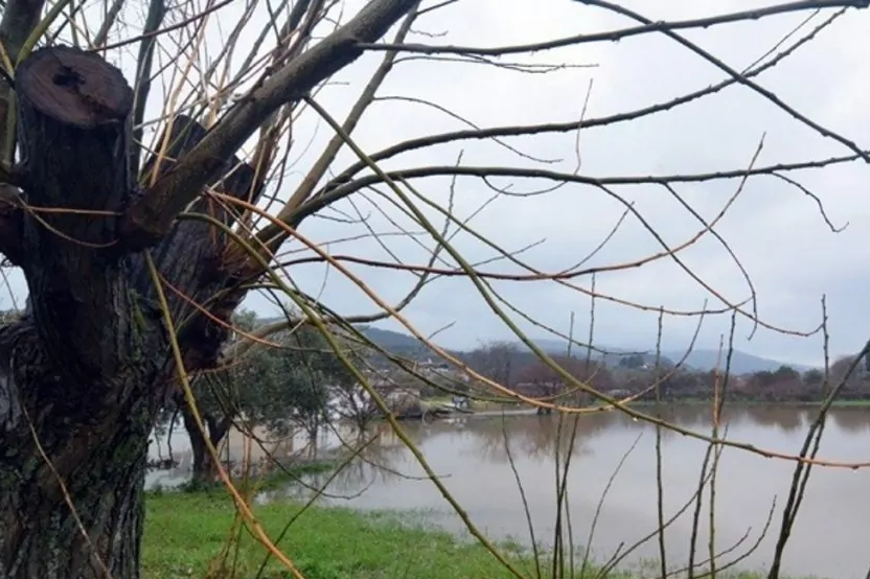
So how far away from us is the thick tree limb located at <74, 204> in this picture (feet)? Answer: 6.6 ft
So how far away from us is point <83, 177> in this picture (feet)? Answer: 6.5 ft
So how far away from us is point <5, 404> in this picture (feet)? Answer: 7.3 ft
